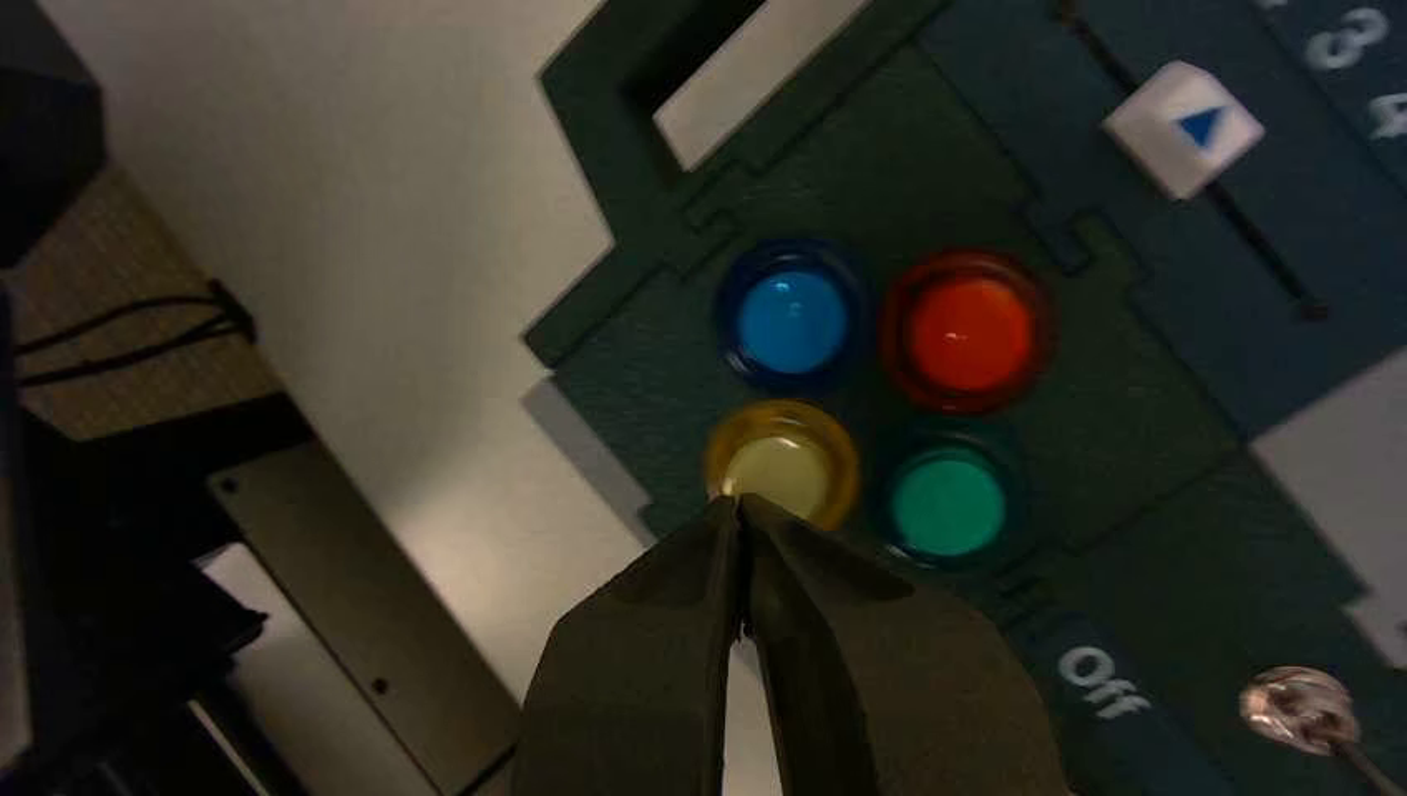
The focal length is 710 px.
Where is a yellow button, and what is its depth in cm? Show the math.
Pixel: (783, 460)
Endpoints: (710, 437), (860, 479)
Apparent size = √((860 − 710)² + (479 − 437)²) = 156 px
Physical size ≈ 3.3 cm
Distance from the camera = focal length × physical size / apparent size = 710 × 3.3 / 156 = 15.0 cm
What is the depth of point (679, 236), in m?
0.15
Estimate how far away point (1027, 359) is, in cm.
13.2
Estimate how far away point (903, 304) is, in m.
0.14
